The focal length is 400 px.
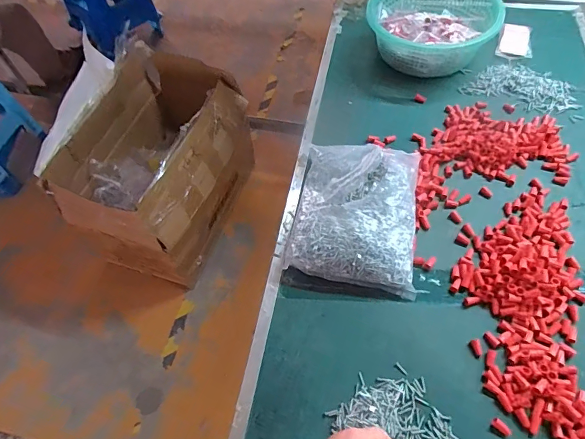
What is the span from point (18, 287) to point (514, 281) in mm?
1786

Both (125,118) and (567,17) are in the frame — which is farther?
(125,118)

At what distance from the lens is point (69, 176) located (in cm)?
125.2

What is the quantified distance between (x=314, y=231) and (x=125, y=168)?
3.234ft

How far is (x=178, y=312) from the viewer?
140.7cm

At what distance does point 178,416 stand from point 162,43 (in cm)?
200.3

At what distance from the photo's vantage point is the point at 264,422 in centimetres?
53.4

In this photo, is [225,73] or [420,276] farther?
[225,73]

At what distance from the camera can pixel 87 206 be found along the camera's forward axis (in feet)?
3.836

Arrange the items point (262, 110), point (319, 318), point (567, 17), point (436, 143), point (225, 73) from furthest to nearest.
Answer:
1. point (262, 110)
2. point (225, 73)
3. point (567, 17)
4. point (436, 143)
5. point (319, 318)

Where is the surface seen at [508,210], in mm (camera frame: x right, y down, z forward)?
(369, -15, 679)

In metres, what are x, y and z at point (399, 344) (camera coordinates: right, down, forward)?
(0.155, 0.181, 0.575)

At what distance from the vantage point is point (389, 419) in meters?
0.517

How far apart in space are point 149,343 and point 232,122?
31.90 inches

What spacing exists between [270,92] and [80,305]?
129.9 cm

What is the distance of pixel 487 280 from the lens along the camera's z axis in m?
0.602

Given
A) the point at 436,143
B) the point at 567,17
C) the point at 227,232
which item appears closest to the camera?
the point at 436,143

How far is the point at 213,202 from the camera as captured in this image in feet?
4.478

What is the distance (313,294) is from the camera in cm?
62.7

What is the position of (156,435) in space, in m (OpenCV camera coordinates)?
(-0.421, 0.668, 1.229)

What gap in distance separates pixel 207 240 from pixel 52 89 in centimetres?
145.5

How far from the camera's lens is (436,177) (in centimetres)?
72.1

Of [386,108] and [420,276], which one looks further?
[386,108]
